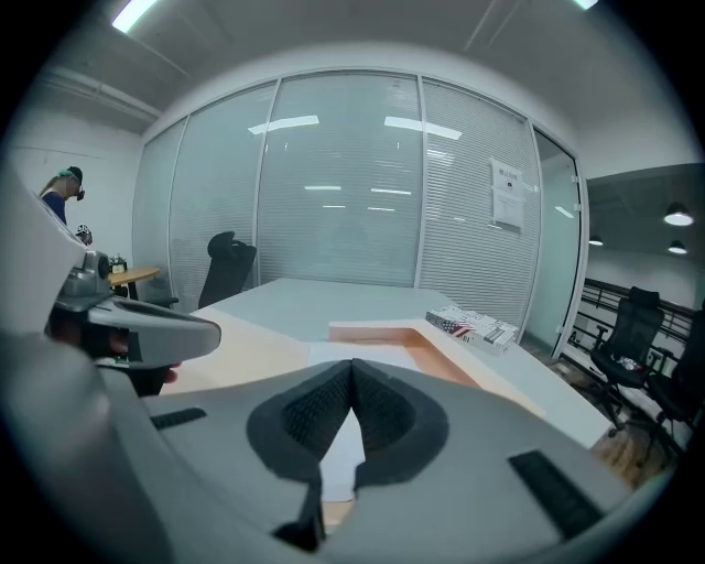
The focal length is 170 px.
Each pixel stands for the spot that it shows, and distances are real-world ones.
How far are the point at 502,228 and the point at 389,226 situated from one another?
846 mm

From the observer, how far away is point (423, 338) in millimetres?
313

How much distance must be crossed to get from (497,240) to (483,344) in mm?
1010

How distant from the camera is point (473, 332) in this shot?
36.7cm

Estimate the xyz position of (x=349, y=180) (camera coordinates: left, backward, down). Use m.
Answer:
(0.013, -0.927, -0.617)

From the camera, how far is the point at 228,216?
3.342 ft

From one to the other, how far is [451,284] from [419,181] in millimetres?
692

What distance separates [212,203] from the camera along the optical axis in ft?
3.292

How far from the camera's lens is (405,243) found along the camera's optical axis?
0.976 m

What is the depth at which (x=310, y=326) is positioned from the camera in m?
0.439

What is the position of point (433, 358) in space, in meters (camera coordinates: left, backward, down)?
(-0.159, -0.288, 0.151)

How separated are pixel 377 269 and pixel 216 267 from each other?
107.7cm

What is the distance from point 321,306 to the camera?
0.591m

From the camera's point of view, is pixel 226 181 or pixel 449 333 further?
pixel 226 181

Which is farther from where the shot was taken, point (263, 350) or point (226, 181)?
point (226, 181)

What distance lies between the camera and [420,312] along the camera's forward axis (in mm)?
587

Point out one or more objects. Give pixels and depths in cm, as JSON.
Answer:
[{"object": "booklet", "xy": [473, 325], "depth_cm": 40.3}, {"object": "sheet", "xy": [364, 353], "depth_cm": 33.6}]

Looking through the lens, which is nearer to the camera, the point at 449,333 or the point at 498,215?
the point at 449,333
